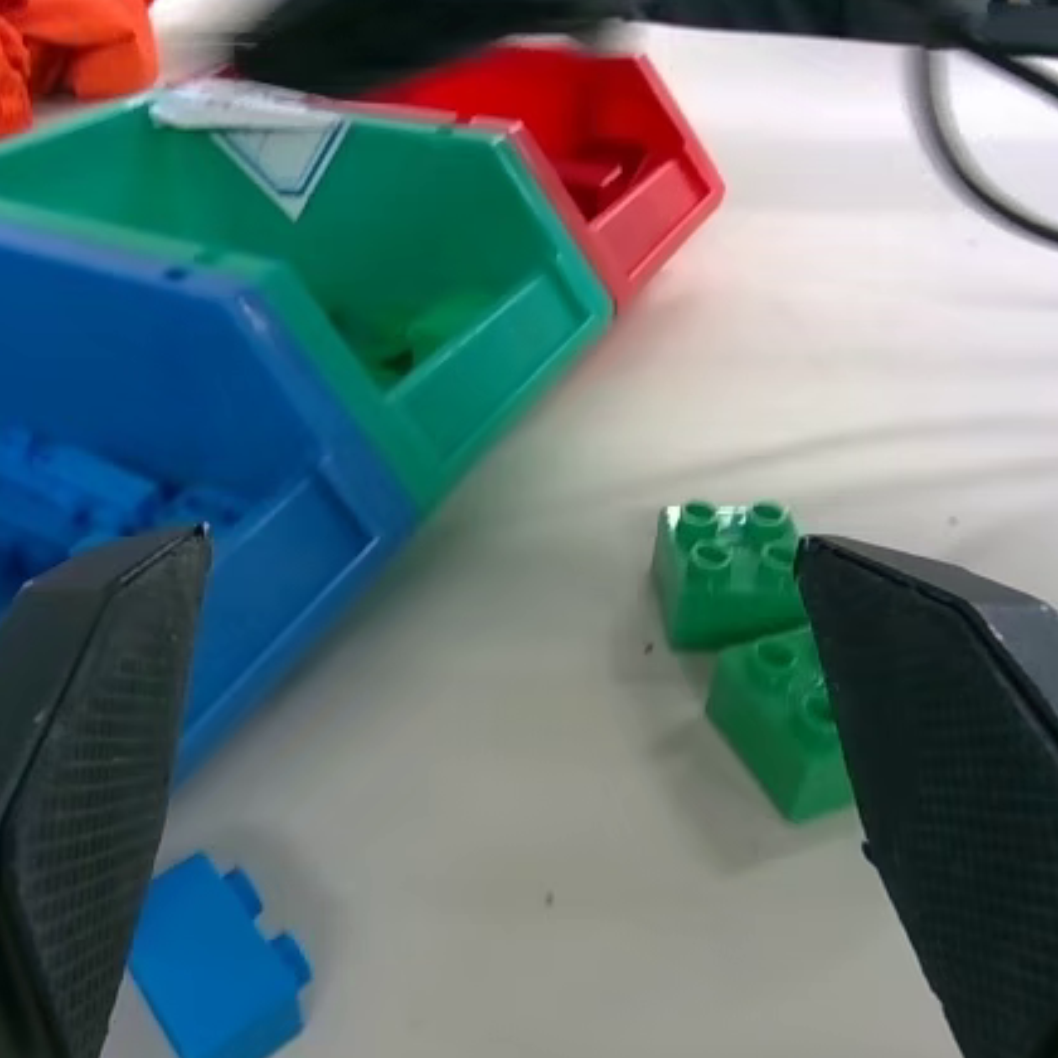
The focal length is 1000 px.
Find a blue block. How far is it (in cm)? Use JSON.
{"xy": [220, 986], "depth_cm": 15.3}
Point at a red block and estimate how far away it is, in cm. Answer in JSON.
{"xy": [623, 167], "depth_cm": 37.8}
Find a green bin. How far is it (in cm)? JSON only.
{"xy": [399, 301], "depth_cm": 33.2}
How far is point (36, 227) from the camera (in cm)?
24.1
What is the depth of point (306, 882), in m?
0.185
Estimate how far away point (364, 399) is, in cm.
22.0
